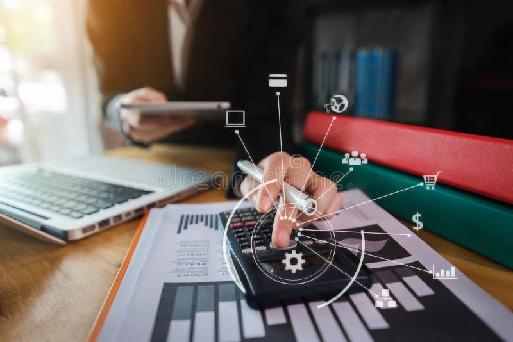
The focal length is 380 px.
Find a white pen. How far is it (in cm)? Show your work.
Location: (287, 189)
Edge pixels: (237, 161), (315, 209)
Apparent size = √((315 − 237)² + (209 − 161)²) = 92 px
True size ≈ 10.6 cm
Depth = focal length × true size / apparent size = 380 × 10.6 / 92 = 43.8 cm
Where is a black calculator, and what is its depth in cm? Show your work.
Location: (288, 262)
Edge pixels: (227, 243), (369, 285)
Apparent size = √((369 − 227)² + (285 − 243)²) = 148 px
True size ≈ 16.2 cm
Depth = focal length × true size / apparent size = 380 × 16.2 / 148 = 41.6 cm
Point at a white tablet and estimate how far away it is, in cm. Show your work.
Location: (180, 107)
Edge pixels: (116, 105), (229, 107)
Apparent size = √((229 − 116)² + (107 − 105)²) = 113 px
True size ≈ 19.4 cm
Depth = focal length × true size / apparent size = 380 × 19.4 / 113 = 65.2 cm
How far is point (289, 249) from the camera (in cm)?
44.4
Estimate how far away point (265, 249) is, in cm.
44.3
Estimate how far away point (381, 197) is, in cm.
57.3
